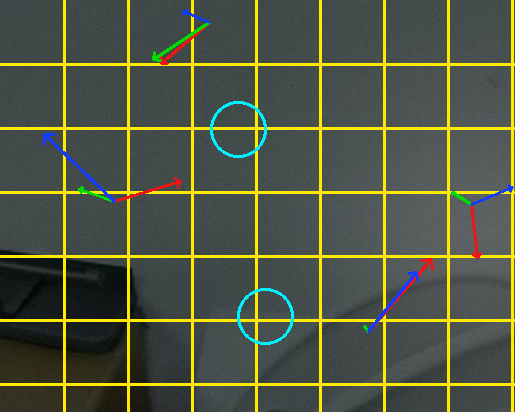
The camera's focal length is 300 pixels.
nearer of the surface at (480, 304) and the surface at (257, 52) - the surface at (480, 304)
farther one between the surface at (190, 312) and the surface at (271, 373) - the surface at (190, 312)
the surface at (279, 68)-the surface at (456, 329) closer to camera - the surface at (456, 329)
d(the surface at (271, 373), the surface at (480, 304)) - 13.7 cm
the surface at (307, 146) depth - 35.0 cm
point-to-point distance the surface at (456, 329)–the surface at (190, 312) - 32.4 cm
